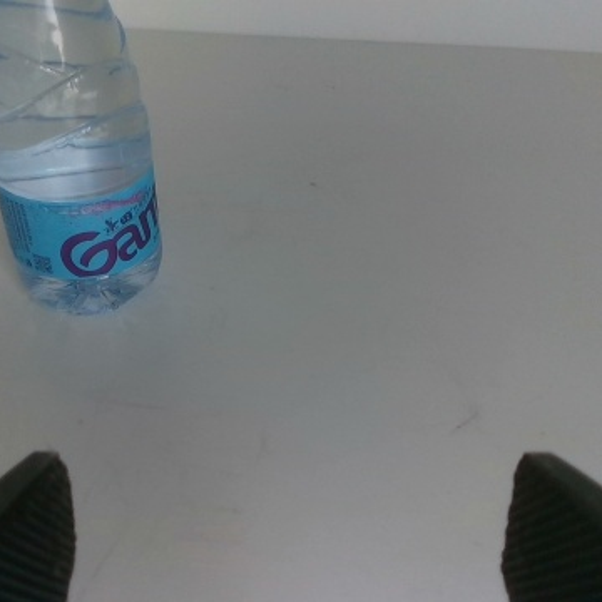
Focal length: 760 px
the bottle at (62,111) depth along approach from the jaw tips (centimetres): 18.0
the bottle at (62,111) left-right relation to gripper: left
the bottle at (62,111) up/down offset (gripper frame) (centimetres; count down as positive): -4.0
